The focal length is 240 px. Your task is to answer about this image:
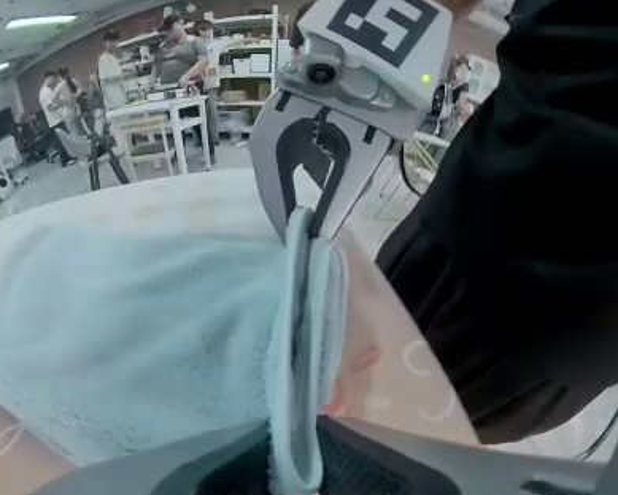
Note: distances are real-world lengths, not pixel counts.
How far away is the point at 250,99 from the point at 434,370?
4343mm

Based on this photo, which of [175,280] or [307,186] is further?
[307,186]

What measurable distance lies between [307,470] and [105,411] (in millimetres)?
123

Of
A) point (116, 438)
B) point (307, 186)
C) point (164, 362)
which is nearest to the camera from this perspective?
point (116, 438)

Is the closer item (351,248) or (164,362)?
(164,362)

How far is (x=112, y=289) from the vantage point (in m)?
0.162

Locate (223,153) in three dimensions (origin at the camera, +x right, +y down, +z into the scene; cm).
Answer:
(-110.2, -127.7, 304.8)

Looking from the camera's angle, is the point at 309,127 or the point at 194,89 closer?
the point at 309,127

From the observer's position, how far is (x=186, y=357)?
5.04 inches

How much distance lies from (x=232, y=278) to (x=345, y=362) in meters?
0.109

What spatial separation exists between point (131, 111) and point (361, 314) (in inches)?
103.62

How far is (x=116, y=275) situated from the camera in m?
0.176

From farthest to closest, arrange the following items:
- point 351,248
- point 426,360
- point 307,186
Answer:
point 307,186
point 351,248
point 426,360

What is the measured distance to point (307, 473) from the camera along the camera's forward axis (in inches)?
2.72

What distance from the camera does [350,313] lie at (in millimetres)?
178

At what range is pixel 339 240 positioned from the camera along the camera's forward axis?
0.839ft

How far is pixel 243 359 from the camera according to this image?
0.129m

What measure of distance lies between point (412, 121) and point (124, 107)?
9.075 feet

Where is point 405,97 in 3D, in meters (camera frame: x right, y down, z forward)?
(0.067, -0.106, 0.155)

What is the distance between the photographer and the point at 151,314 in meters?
0.150

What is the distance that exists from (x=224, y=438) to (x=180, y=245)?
19.4 cm

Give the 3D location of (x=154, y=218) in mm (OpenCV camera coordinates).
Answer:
(-183, -42, 259)

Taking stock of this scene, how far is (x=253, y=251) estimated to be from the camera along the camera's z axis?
0.217 meters
